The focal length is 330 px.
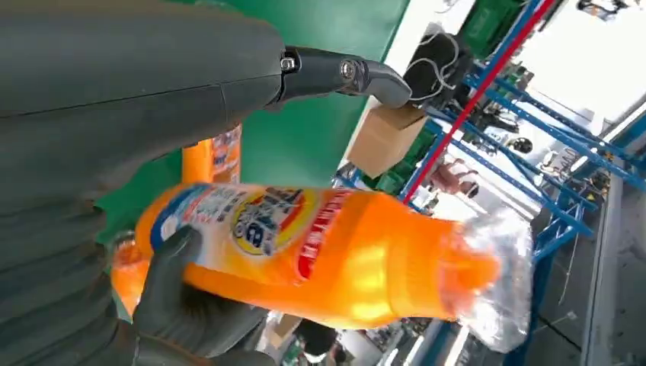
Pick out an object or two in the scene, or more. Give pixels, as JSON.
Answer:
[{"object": "bottle", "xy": [327, 256]}]

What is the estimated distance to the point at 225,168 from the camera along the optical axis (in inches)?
18.64

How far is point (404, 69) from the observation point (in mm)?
965

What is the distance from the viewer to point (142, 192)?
47.7 cm
